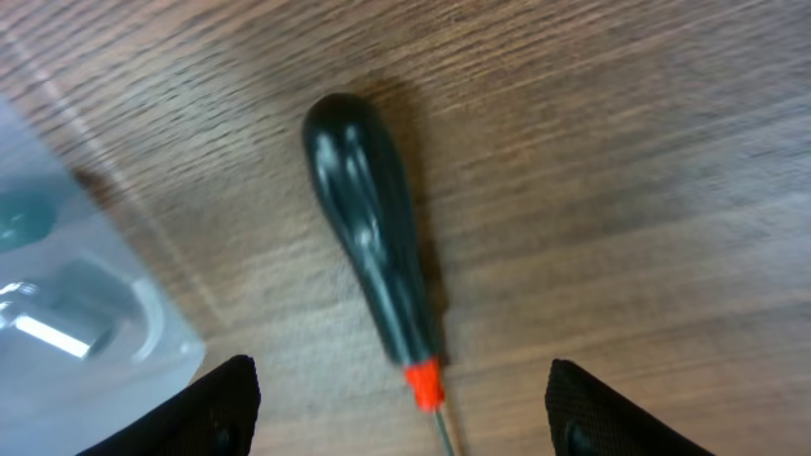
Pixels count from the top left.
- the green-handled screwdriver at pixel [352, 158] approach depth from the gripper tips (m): 0.02
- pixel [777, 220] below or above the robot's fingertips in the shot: above
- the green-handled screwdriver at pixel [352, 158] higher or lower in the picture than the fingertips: higher
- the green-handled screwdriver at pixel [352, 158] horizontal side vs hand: left
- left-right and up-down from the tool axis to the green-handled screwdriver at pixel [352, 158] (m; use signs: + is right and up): -0.01, 0.05
